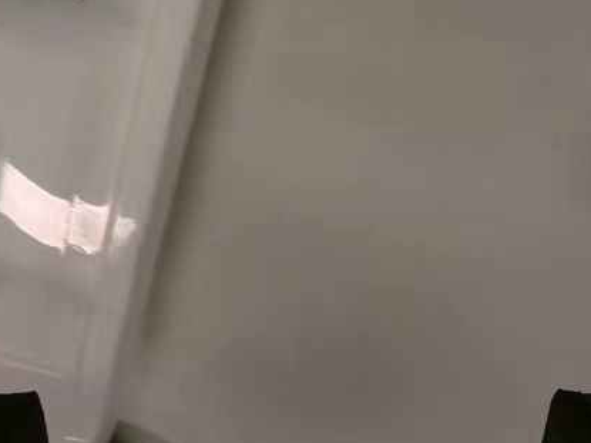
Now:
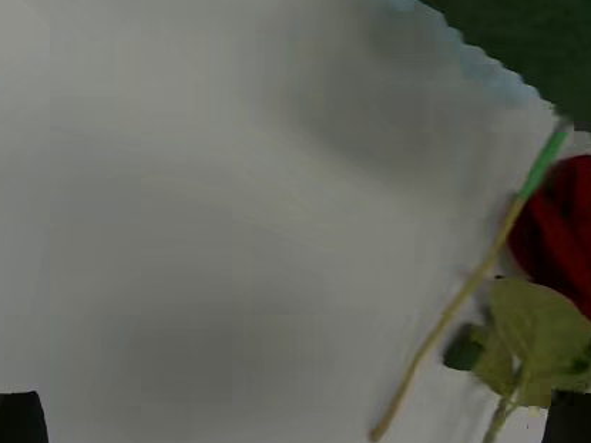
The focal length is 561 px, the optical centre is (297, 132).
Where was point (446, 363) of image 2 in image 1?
out of view
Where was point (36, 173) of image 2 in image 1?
[413, 273]
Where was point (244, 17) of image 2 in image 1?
[568, 127]
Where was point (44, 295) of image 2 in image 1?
[421, 369]
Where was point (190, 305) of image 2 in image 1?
[538, 370]
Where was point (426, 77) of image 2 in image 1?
out of view
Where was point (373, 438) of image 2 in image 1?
out of view
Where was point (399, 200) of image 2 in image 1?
out of view
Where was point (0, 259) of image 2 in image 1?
[389, 343]
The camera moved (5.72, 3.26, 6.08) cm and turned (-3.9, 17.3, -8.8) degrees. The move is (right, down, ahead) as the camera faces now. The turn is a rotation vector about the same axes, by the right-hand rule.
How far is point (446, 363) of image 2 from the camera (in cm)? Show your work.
In image 1: out of view, so can't triangulate
Estimated depth ≈ 27.6 cm
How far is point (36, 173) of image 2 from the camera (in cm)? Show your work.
In image 1: (413, 273)
Lens distortion: small
With the camera's turn undone = (413, 273) rotated by (3.9, -17.3, 8.8) degrees = (223, 234)
Parallax in x = 223 - 36 = 187 px
Pixels from centre = 223 - 297 = -74 px
Depth = (focal length * move right - pixels from centre * move ahead) / parallax = (561 * 5.72 - (-74) * 6.08) / 187 = (3208.92 - (-449.92)) / 187 = 3658.84 / 187 = 19.6 cm
